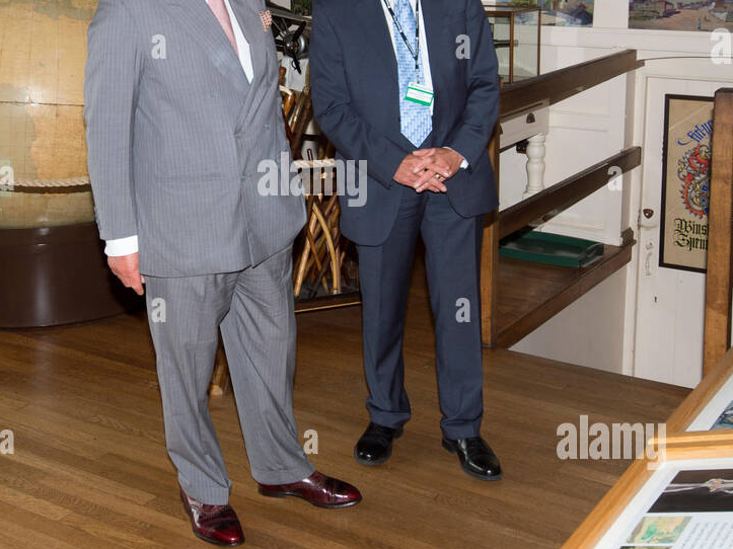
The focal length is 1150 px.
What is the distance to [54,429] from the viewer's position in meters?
4.77

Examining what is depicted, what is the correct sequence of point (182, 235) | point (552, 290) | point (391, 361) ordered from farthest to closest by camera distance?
point (552, 290), point (391, 361), point (182, 235)

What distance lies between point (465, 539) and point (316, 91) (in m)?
1.61

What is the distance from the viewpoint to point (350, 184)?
13.3 ft

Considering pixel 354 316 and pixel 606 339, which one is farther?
pixel 606 339

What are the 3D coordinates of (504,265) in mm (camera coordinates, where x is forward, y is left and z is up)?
(7716, -913, 59)

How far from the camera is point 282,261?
371 centimetres

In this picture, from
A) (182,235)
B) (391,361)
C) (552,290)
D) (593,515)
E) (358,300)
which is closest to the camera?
(593,515)

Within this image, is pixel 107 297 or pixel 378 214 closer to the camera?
pixel 378 214

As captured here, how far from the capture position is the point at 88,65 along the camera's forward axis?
3322mm

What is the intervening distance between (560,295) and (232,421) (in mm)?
2750

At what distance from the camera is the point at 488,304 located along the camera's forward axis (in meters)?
5.77

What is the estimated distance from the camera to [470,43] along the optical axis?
405 cm

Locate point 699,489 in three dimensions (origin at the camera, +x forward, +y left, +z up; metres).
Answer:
(2.06, -0.58, -0.37)

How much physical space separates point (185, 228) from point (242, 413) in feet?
2.54

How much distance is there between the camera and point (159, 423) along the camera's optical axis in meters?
4.83

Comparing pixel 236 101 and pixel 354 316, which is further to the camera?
pixel 354 316

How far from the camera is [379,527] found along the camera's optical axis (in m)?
3.96

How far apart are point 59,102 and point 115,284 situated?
3.45 feet

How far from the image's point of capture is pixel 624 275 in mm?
8219

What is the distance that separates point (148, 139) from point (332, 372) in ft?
7.39

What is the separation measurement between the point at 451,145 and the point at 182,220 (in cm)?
109

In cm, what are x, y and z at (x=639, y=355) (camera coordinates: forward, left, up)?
(828, -192, -57)
